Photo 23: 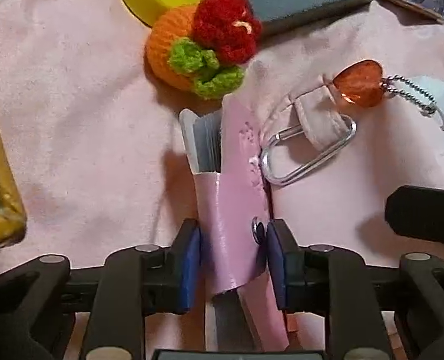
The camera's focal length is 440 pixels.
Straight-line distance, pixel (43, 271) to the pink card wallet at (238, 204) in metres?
0.072 metres
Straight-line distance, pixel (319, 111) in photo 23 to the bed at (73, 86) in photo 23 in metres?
0.104 metres
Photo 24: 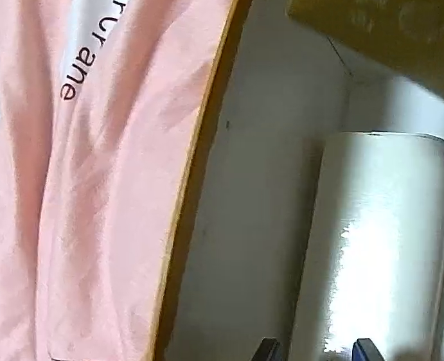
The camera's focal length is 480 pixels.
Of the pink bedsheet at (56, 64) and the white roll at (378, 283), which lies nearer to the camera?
the white roll
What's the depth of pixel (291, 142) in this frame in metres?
0.201 metres
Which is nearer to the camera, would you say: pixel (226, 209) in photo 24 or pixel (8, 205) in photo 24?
pixel (226, 209) in photo 24
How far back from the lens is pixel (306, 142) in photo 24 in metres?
0.212 metres
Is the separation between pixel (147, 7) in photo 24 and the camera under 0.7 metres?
yep
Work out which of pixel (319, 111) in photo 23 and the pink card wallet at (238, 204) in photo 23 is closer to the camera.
the pink card wallet at (238, 204) in photo 23
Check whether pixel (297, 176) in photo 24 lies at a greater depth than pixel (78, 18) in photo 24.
nope
